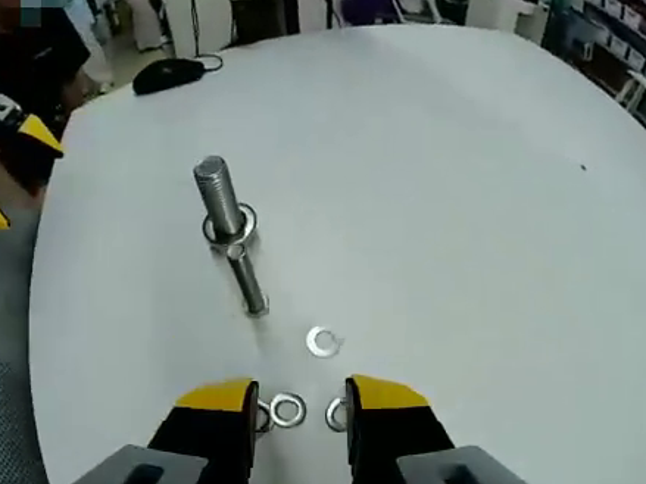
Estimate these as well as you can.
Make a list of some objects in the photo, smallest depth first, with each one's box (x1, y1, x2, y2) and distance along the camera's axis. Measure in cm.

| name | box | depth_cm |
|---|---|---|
| silver metal bolt | [227, 244, 268, 316] | 13.6 |
| silver metal washer | [325, 397, 347, 433] | 14.2 |
| silver metal bolt | [193, 156, 246, 238] | 15.8 |
| silver metal washer | [306, 327, 343, 359] | 16.9 |
| silver metal washer | [202, 203, 258, 253] | 19.7 |
| black computer mouse | [132, 59, 206, 96] | 37.2 |

